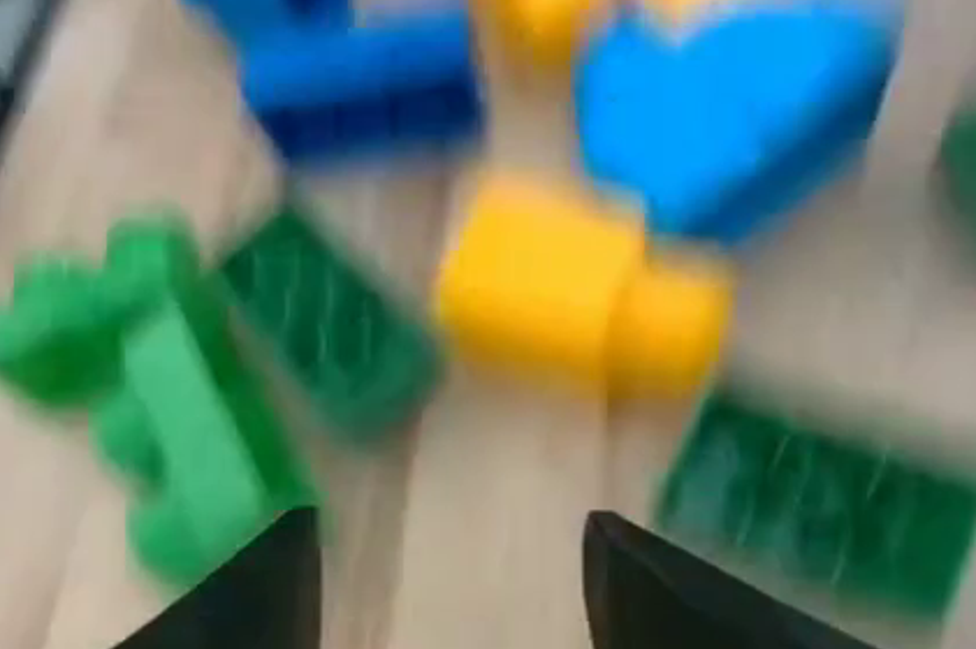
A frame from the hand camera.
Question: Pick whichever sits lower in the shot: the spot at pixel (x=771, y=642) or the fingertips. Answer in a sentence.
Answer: The spot at pixel (x=771, y=642) is lower in the shot.

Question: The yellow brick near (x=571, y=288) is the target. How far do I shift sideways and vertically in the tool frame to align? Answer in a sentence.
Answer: The gripper should go 0.026 metres to the right and 0.026 metres up.

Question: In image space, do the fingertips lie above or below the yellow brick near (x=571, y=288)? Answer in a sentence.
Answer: In the frame, the fingertips are below the yellow brick near (x=571, y=288).

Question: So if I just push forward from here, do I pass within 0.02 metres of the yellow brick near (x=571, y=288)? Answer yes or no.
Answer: no

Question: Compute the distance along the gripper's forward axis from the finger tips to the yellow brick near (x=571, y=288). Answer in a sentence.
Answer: Counting only the direction the gripper points, the yellow brick near (x=571, y=288) is ahead of the jaw tips by 0.053 metres.

